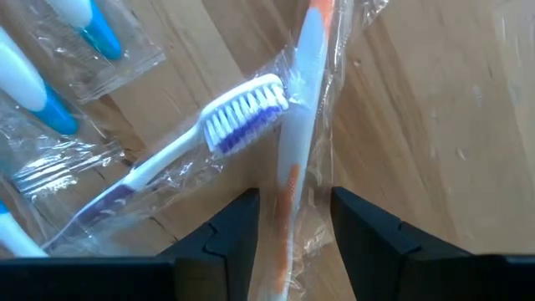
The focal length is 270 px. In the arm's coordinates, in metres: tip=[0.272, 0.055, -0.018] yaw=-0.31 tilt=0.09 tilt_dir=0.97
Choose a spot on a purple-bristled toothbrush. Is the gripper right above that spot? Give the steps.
Purple-bristled toothbrush: pixel (214, 134)
Spot straight below the gripper: (299, 196)
Gap right in the image ≈ -0.029 m
Gap up in the image ≈ 0.029 m
Image right, in the arm's axes = (cos(yaw), sin(yaw)) = (cos(-0.31), sin(-0.31)) = (0.952, -0.305)
Image up, in the arm's axes = (-sin(yaw), cos(yaw)) = (0.305, 0.952)
Move = gap right * image right + gap up * image up = -0.029 * (0.952, -0.305) + 0.029 * (0.305, 0.952) = (-0.019, 0.036) m
New position = tip + move = (0.272, 0.055) + (-0.019, 0.036) = (0.253, 0.091) m
Distance to move = sqrt((-0.019)^2 + 0.036^2) = 0.041 m
Lined up (within 0.02 m)? 0.041 >= 0.02, so no
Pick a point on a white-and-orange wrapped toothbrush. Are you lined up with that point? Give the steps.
White-and-orange wrapped toothbrush: pixel (297, 167)
Spot straight below the gripper: (299, 196)
Gap right in the image ≈ -0.003 m
Gap up in the image ≈ 0.016 m
Image right, in the arm's axes = (cos(yaw), sin(yaw)) = (cos(-0.31), sin(-0.31)) = (0.952, -0.305)
Image up, in the arm's axes = (-sin(yaw), cos(yaw)) = (0.305, 0.952)
Move = gap right * image right + gap up * image up = -0.003 * (0.952, -0.305) + 0.016 * (0.305, 0.952) = (0.002, 0.016) m
New position = tip + move = (0.272, 0.055) + (0.002, 0.016) = (0.274, 0.071) m
Distance to move = sqrt(0.002^2 + 0.016^2) = 0.016 m
Lined up (within 0.02 m)? 0.016 < 0.02, so yes
